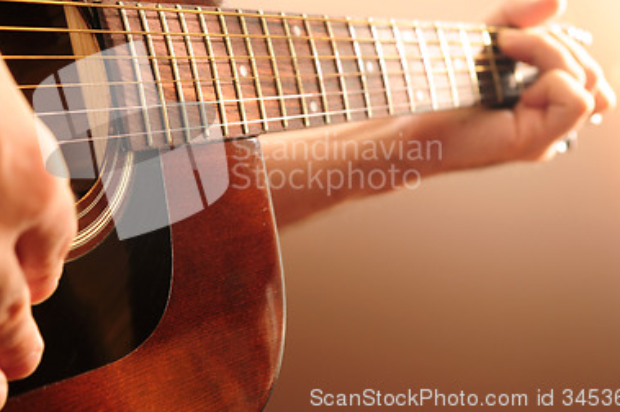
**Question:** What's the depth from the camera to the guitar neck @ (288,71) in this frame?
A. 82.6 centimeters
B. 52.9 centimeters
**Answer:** B

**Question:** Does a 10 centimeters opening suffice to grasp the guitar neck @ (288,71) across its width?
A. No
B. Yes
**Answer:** B

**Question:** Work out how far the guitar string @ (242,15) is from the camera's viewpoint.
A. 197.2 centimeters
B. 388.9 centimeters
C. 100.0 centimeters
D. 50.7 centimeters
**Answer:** D

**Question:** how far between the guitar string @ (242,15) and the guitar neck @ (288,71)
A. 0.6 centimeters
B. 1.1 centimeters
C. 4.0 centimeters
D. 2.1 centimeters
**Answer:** C

